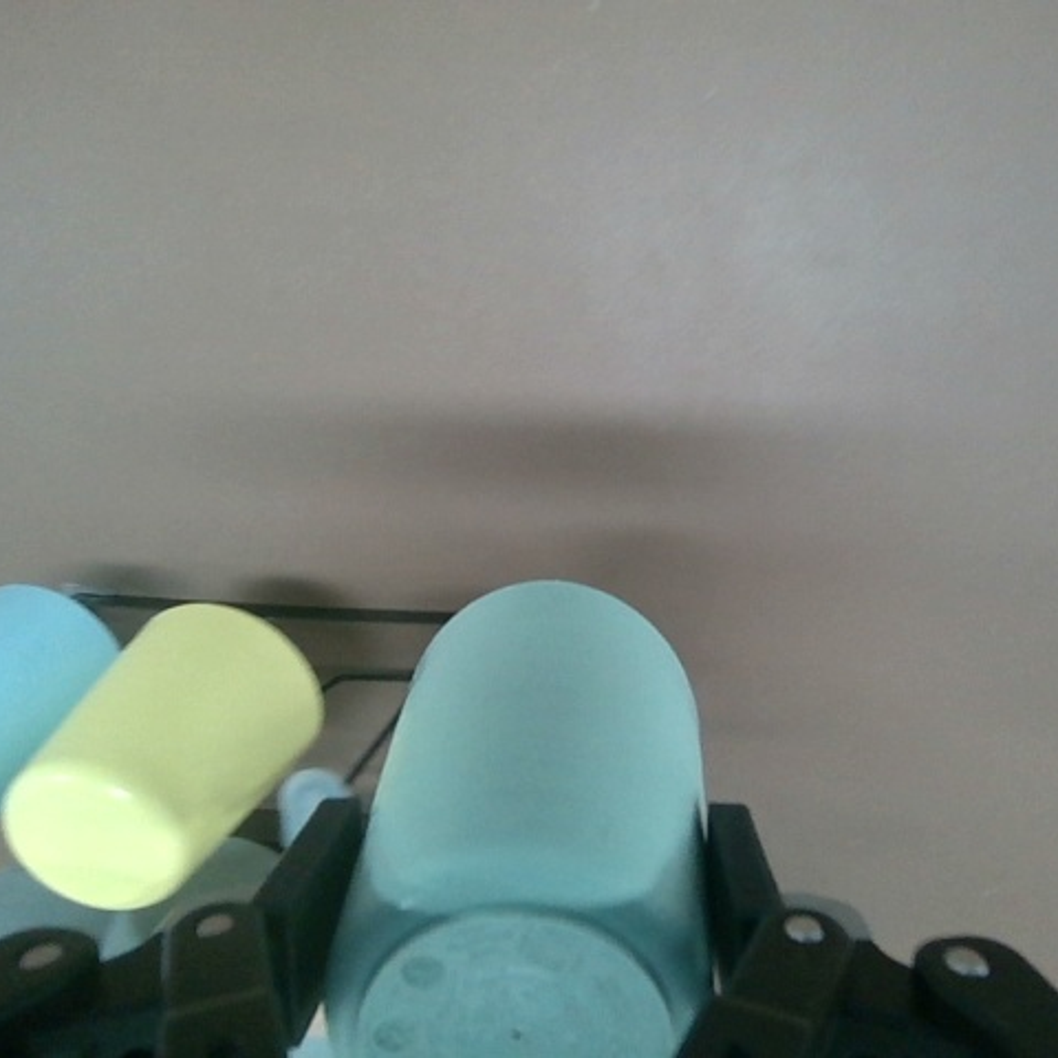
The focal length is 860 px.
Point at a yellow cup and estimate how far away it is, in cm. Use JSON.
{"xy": [206, 706], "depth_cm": 28.4}
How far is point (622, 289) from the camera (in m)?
0.360
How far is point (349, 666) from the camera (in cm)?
40.8
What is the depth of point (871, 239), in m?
0.347
